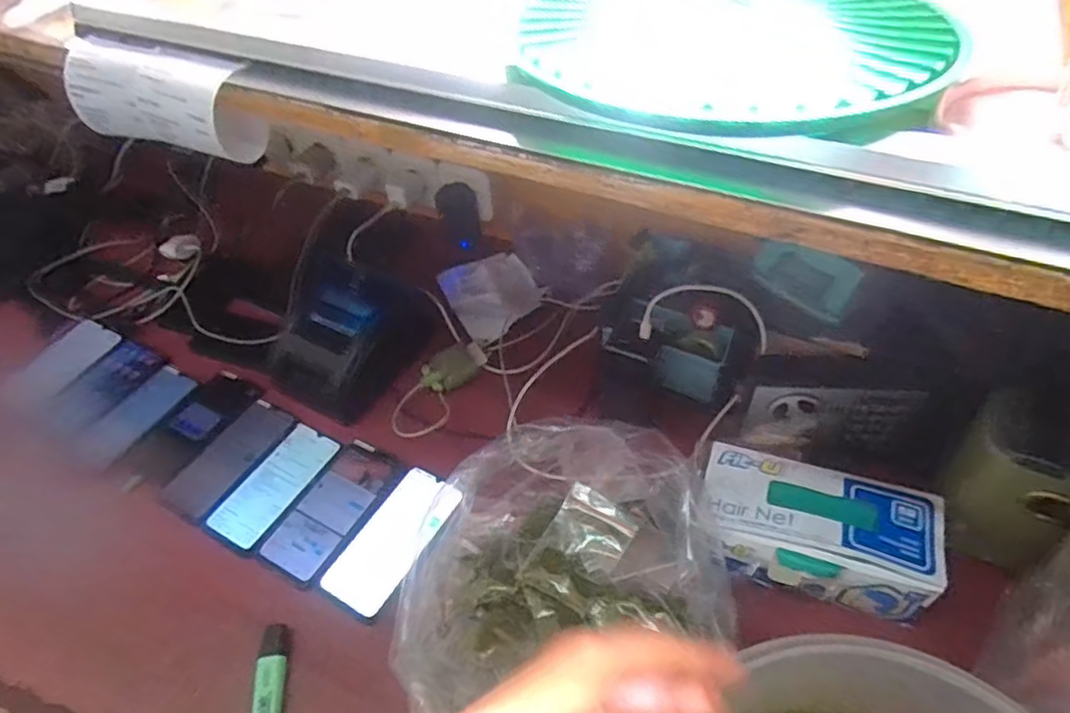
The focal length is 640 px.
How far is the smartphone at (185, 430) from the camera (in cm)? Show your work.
Opposite edges: (125, 484), (242, 379)
Actual size across the line of sight ≈ 19.1 cm
Size in pixels = √((242 - 125)² + (484 - 379)²) = 157 px
Depth = focal length · actual size / size in pixels = 640 · 19.1 / 157 = 77.9 cm
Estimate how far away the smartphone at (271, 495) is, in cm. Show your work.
Opposite edges: (318, 433), (223, 539)
Actual size across the line of sight ≈ 16.4 cm
Size in pixels = √((318 - 223)² + (539 - 433)²) = 142 px
Depth = focal length · actual size / size in pixels = 640 · 16.4 / 142 = 73.9 cm
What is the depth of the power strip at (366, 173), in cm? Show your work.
Opposite edges: (267, 148), (492, 201)
Actual size across the line of sight ≈ 33.0 cm
Size in pixels = √((492 - 267)² + (201 - 148)²) = 231 px
Depth = focal length · actual size / size in pixels = 640 · 33.0 / 231 = 91.4 cm
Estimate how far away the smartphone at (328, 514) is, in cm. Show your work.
Opposite edges: (380, 453), (280, 570)
Actual size across the line of sight ≈ 17.2 cm
Size in pixels = √((380 - 280)² + (570 - 453)²) = 154 px
Depth = focal length · actual size / size in pixels = 640 · 17.2 / 154 = 71.5 cm
